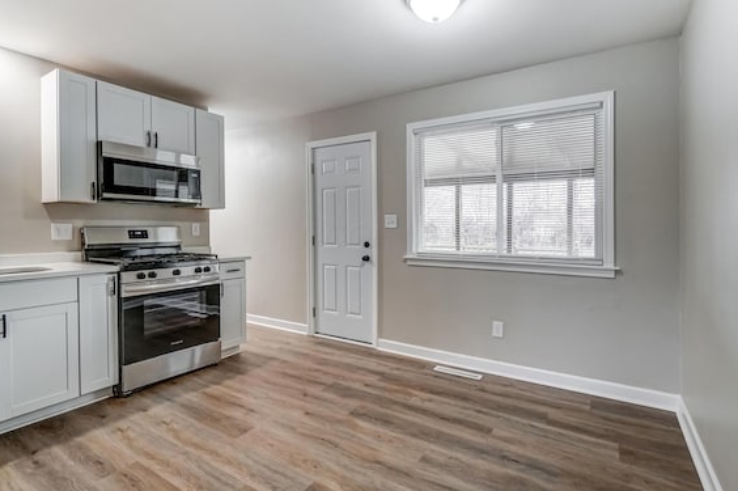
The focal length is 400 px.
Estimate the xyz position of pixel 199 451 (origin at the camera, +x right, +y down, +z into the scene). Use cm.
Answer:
(-91, 110, 220)

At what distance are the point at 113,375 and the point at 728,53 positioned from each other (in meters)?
3.88

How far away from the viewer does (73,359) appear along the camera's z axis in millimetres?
2658

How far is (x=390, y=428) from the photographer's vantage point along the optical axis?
2.40m

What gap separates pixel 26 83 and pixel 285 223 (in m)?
2.42

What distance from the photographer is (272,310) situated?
477cm

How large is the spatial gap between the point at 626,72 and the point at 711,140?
1.08 meters

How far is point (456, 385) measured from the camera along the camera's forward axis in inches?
119

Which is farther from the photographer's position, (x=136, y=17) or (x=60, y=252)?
(x=60, y=252)

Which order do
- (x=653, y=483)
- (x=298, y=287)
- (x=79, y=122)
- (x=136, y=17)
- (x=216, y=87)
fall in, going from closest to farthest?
1. (x=653, y=483)
2. (x=136, y=17)
3. (x=79, y=122)
4. (x=216, y=87)
5. (x=298, y=287)

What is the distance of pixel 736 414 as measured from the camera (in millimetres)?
1506

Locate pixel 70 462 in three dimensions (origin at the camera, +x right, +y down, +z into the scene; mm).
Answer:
(-1522, 1107, 2116)

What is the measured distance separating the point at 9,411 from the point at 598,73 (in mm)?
4309

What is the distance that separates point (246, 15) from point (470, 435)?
2.80 m

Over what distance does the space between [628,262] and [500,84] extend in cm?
166

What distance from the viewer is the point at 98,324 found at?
109 inches

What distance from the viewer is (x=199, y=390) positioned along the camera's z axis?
9.82ft

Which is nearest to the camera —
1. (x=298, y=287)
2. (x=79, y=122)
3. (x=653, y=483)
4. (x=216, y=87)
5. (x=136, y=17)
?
(x=653, y=483)

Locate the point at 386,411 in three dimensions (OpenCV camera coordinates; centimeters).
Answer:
(12, 109, 262)

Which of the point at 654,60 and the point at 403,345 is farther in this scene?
the point at 403,345

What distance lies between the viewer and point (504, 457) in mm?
2089

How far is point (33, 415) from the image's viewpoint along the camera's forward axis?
100 inches
